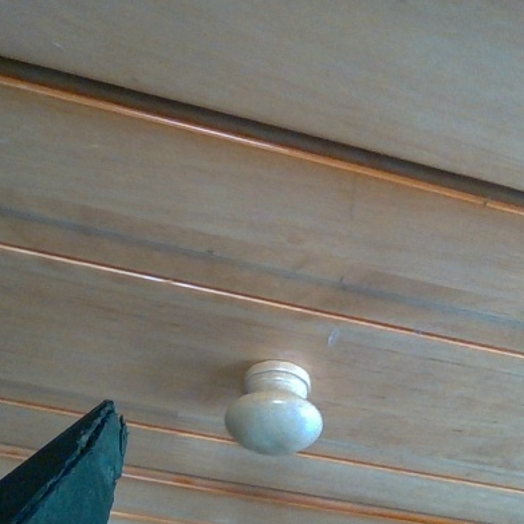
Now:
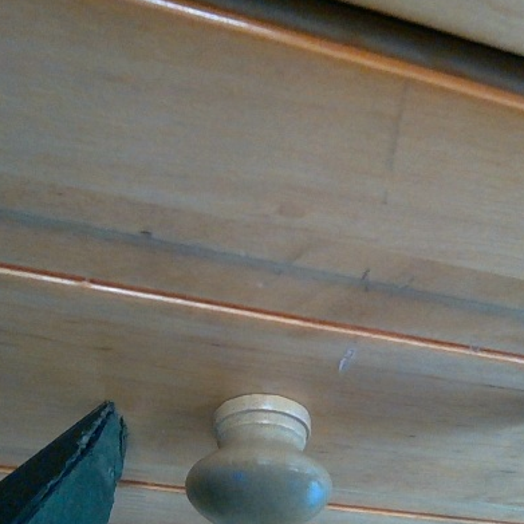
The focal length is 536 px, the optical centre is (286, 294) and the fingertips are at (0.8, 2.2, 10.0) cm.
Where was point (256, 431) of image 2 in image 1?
[272, 383]
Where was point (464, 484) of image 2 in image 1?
[427, 441]
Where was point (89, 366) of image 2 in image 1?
[164, 336]
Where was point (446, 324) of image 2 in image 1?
[397, 314]
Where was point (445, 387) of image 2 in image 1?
[401, 359]
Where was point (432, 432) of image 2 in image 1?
[396, 394]
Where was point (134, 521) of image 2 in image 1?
[179, 467]
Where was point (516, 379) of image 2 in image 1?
[449, 355]
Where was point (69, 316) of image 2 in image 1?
[156, 302]
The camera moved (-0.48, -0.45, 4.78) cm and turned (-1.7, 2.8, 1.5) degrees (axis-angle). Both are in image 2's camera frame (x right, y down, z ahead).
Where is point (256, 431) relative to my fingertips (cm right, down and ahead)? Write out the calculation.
Match in image 1: (272, 383)
Lens distortion: small
With the camera's turn undone = (272, 383) rotated by (1.7, -2.8, -1.5) degrees = (248, 368)
Parallax in y = 368 − 431 = -63 px
Pixels from centre = 368 − 294 = 74 px
Depth = (focal length × move down − pixels from centre × move ahead) ÷ parallax = (536 × (-0.45) − 74 × 4.78) ÷ (-63) = (-241.2 − 353.72) ÷ (-63) = -594.92 ÷ (-63) = 9.4 cm
Right of the camera = (x − centre x) × depth ÷ focal length = (256 − 286) × 9.4 ÷ 536 = -0.5 cm
Down from the camera = (y − centre y) × depth ÷ focal length = (431 − 294) × 9.4 ÷ 536 = 2.4 cm
From the fingertips = (right, down, depth) − fingertips = (-0.5, 2.4, 9.4) − (0.8, 2.2, 10.0) = (-1.3, 0.2, -0.6) cm
Between the fingers? yes
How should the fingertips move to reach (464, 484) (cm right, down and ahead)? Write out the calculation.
Match in image 1: (427, 441)
Lens distortion: small
With the camera's turn undone = (427, 441) rotated by (1.7, -2.8, -1.5) degrees = (402, 419)
Parallax in y = 419 − 484 = -65 px
Pixels from centre = 419 − 294 = 125 px
Depth = (focal length × move down − pixels from centre × move ahead) ÷ parallax = (536 × (-0.45) − 125 × 4.78) ÷ (-65) = (-241.2 − 597.5) ÷ (-65) = -838.7 ÷ (-65) = 12.9 cm
Right of the camera = (x − centre x) × depth ÷ focal length = (464 − 286) × 12.9 ÷ 536 = 4.3 cm
Down from the camera = (y − centre y) × depth ÷ focal length = (484 − 294) × 12.9 ÷ 536 = 4.6 cm
From the fingertips = (right, down, depth) − fingertips = (4.3, 4.6, 12.9) − (0.8, 2.2, 10.0) = (3.5, 2.4, 2.9) cm
Between the fingers? no
